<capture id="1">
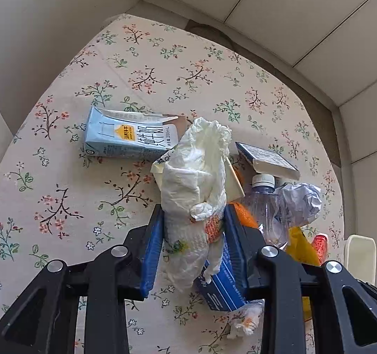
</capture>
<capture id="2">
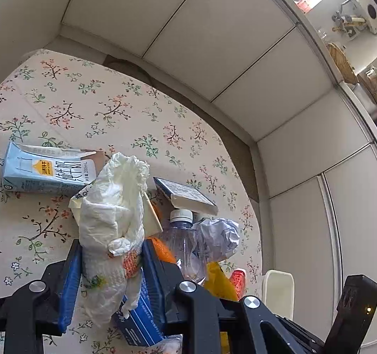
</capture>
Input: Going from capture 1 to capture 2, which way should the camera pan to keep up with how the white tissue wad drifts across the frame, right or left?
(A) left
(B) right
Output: A
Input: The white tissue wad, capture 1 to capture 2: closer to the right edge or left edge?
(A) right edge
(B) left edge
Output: B
